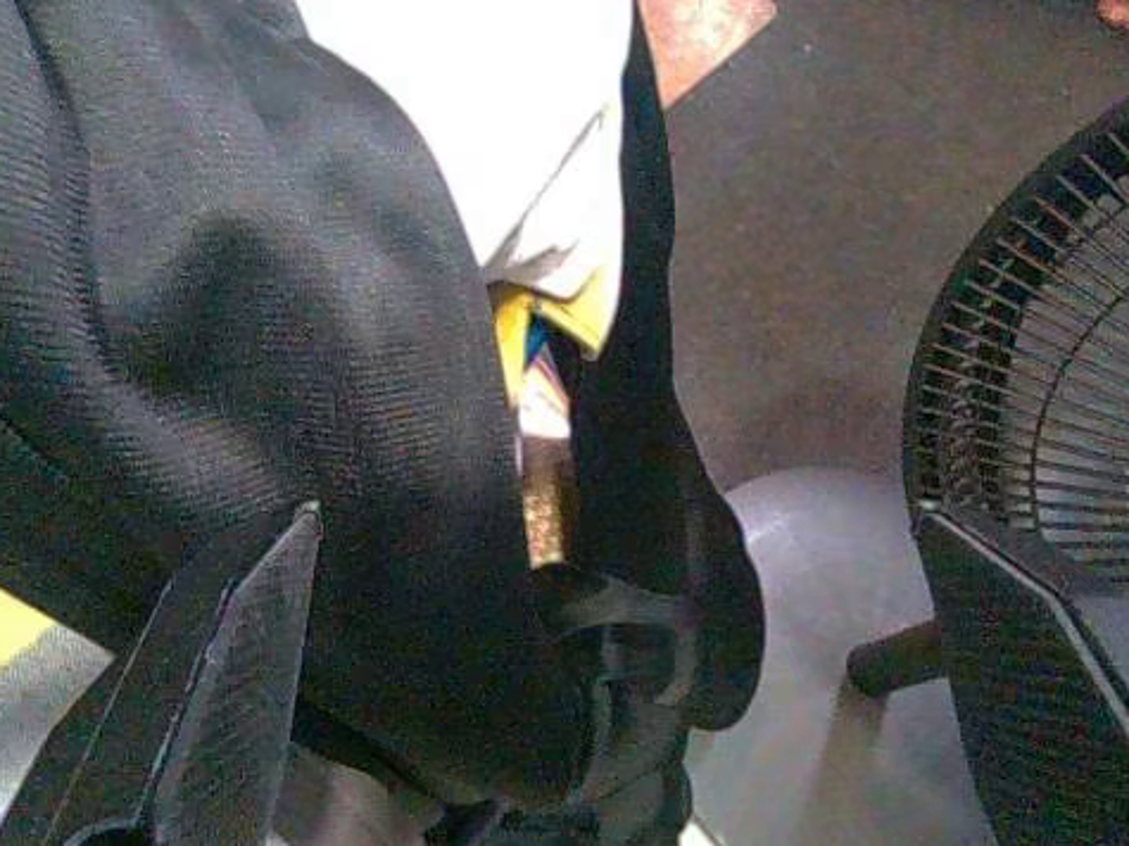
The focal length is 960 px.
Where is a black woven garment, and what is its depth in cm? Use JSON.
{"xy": [124, 281], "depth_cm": 10.2}
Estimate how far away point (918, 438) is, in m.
0.377
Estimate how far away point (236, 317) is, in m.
0.112
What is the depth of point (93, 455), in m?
0.103
